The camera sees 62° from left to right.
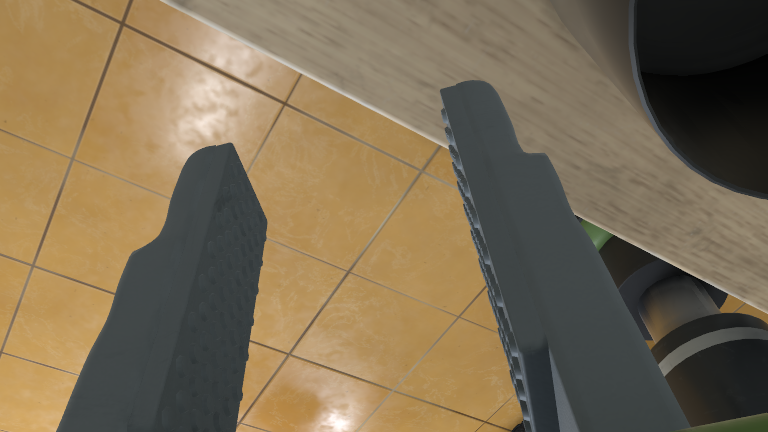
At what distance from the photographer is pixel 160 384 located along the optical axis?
0.264ft

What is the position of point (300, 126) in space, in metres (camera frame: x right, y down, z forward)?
(-0.157, -0.169, 1.196)

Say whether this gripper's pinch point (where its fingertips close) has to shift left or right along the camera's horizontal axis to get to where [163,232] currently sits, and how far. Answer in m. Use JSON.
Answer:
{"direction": "left", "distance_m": 0.030}

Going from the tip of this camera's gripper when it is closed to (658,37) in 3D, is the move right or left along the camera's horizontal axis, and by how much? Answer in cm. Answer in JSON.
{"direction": "right", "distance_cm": 12.4}

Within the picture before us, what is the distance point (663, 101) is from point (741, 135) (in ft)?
0.10

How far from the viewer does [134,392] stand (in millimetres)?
80

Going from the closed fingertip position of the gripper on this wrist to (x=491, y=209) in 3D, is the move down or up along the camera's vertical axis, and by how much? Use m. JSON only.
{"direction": "down", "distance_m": 0.018}

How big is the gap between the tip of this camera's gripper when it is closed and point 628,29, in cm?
7.9

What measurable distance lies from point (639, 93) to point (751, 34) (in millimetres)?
136

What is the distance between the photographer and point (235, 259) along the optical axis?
0.383 ft

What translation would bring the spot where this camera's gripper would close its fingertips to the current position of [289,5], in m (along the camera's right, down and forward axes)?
(-0.029, -0.065, 0.108)

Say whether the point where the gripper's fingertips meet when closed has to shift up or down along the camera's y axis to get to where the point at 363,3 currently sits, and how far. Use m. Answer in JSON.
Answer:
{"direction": "up", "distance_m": 0.067}

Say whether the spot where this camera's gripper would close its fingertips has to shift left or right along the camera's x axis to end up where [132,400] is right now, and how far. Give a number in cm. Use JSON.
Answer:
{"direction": "left", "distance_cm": 2.3}

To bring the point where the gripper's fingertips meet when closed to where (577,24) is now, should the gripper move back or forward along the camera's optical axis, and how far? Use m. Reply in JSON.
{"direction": "forward", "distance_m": 0.072}

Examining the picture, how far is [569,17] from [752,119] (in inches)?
3.23

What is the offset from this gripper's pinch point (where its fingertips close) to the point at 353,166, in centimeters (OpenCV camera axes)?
(-5.2, -7.9, 110.9)

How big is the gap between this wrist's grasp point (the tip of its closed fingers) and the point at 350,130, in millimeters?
1073

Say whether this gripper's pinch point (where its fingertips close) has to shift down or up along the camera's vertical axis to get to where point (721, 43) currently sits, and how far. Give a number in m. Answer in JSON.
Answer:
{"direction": "up", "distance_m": 0.055}

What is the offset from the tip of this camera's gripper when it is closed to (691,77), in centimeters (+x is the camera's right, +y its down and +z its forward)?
(14.0, -4.1, 12.8)

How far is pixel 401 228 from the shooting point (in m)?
1.35
